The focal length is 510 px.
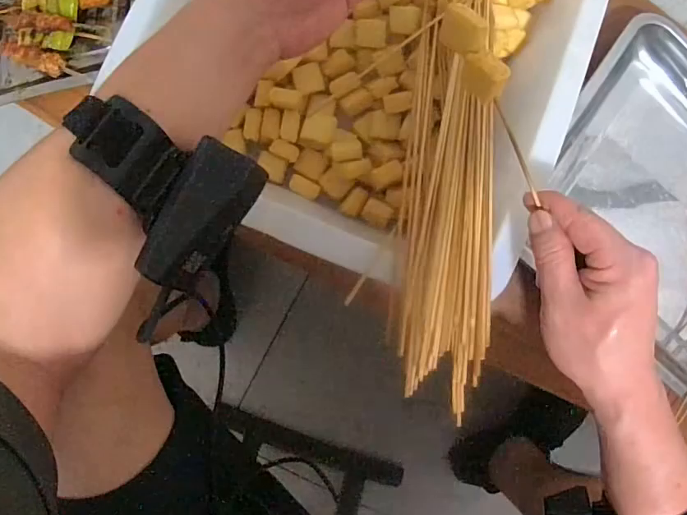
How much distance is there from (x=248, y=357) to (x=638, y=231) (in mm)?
566

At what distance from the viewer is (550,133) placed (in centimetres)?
32.5

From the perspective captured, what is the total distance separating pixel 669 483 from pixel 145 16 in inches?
18.08

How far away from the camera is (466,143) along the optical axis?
34.6 centimetres

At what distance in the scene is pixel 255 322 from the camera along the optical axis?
29.80 inches

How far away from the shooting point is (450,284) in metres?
0.318

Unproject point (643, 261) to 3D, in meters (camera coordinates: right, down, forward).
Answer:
(0.159, 0.004, 0.236)

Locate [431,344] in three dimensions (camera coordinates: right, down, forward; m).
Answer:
(0.054, 0.054, 0.309)

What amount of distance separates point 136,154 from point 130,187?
1.6 cm

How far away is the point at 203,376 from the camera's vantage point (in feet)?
2.482

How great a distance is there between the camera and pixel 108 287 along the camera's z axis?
22.6cm

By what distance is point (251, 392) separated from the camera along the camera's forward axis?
754mm

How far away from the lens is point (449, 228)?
1.080 feet

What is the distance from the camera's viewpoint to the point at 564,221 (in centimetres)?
26.8

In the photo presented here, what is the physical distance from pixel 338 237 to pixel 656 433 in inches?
9.14

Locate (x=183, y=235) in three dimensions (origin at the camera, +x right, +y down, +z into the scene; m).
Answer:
(-0.074, -0.010, 0.224)
